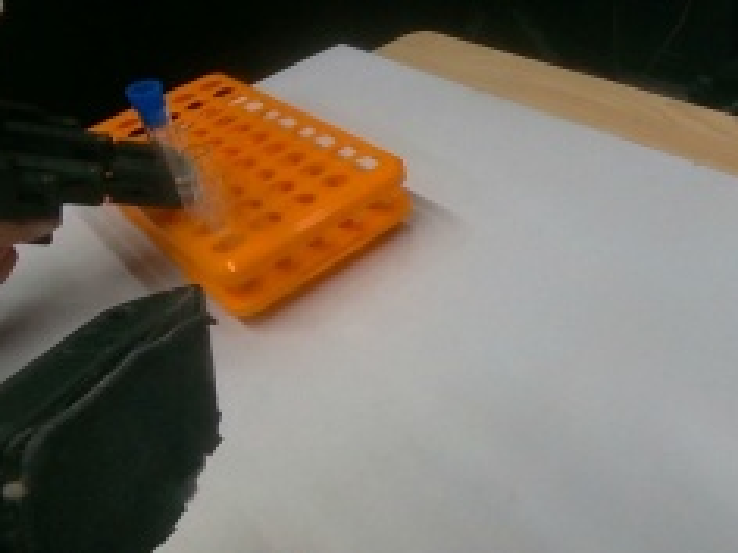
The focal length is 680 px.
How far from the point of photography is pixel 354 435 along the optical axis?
30.8 centimetres

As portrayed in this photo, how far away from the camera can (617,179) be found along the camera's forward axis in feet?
1.327

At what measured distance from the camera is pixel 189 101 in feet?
1.736

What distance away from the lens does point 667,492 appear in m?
0.247

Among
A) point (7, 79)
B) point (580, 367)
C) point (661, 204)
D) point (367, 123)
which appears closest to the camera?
point (580, 367)

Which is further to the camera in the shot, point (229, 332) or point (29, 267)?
point (29, 267)

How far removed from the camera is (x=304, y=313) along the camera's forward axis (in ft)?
1.250

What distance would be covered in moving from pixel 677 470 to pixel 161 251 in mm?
339

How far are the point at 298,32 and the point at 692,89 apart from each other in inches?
37.07

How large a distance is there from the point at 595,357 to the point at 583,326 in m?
0.021

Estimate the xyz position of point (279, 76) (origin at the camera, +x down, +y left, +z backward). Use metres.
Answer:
(-0.184, 0.079, -0.642)

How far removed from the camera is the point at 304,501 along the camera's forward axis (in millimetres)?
290

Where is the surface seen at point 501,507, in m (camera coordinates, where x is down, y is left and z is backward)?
(0.091, -0.053, -0.262)

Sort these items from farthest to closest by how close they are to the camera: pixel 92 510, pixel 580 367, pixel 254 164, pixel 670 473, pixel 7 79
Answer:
pixel 7 79 > pixel 254 164 > pixel 580 367 > pixel 670 473 > pixel 92 510

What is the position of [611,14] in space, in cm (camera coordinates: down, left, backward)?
(-60.5, -55.7, -148.9)

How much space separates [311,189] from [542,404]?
17.8 centimetres

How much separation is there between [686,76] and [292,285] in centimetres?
148.0

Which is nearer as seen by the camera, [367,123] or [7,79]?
[367,123]

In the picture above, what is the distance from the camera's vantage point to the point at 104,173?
36.4cm

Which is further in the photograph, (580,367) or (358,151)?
(358,151)

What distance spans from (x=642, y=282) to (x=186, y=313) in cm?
29.7

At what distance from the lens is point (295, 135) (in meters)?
0.441

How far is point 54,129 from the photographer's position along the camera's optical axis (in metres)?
0.378
